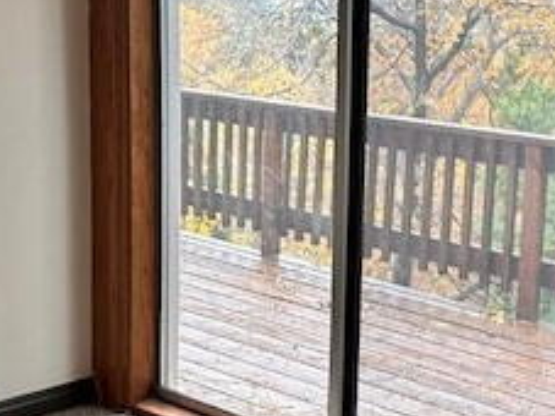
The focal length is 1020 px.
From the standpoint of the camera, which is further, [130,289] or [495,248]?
[130,289]

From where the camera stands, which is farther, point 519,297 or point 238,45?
point 238,45

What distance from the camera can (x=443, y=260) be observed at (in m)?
2.63

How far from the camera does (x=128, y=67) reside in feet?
10.3

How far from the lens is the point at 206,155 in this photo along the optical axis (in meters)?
3.21

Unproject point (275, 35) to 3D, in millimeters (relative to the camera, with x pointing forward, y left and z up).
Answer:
(2902, 4, 490)

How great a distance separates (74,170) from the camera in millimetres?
3292

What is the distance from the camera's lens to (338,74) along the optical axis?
270 cm

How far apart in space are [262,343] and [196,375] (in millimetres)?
283

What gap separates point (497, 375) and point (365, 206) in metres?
0.57

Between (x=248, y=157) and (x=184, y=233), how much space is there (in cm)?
39

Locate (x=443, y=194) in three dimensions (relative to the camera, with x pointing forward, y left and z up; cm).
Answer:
(259, -43, 3)

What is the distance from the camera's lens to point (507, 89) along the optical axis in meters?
2.38

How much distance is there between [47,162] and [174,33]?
55 cm

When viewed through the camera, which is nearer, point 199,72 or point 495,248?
point 495,248

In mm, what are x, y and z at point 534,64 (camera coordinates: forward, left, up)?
(2321, -601, 336)

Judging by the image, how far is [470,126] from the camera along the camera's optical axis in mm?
2476

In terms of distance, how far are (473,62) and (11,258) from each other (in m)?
1.56

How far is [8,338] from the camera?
10.7ft

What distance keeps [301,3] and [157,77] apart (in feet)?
2.01

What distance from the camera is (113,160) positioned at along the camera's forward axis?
10.6ft
